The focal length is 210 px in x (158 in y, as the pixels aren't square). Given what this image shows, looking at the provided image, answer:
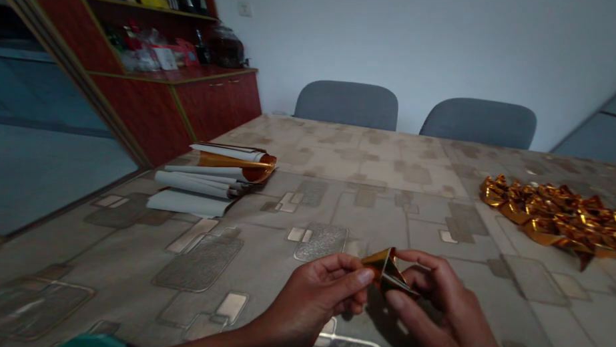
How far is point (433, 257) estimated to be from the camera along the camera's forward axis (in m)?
0.180

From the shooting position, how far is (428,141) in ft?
2.103

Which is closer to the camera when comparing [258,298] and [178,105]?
[258,298]

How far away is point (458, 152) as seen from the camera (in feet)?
1.903

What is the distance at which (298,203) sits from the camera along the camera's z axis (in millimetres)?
391

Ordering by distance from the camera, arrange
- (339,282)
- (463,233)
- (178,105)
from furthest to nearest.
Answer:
(178,105), (463,233), (339,282)

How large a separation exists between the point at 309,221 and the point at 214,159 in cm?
25.4

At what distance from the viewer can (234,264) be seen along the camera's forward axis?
301 millimetres

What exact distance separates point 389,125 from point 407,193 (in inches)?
19.82

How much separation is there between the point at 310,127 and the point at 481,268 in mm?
638

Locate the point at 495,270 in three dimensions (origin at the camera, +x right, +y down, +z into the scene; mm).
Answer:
(269, 186, 264)

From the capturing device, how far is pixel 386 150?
22.68 inches

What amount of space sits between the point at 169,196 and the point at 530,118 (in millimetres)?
1097

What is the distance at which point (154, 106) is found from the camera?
124.1cm

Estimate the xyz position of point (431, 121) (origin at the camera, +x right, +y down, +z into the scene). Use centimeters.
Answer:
(45.8, -25.8, 69.8)

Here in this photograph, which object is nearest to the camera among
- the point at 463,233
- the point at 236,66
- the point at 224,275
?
the point at 224,275

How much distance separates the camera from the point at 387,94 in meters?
0.736

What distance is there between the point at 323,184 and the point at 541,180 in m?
0.577

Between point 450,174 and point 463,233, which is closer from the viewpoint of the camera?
point 463,233

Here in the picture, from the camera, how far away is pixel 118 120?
1.398 m

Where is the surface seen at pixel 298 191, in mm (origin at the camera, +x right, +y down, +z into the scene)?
(-15, 46, 420)

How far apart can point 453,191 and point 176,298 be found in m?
0.496

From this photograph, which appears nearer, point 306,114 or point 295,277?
point 295,277
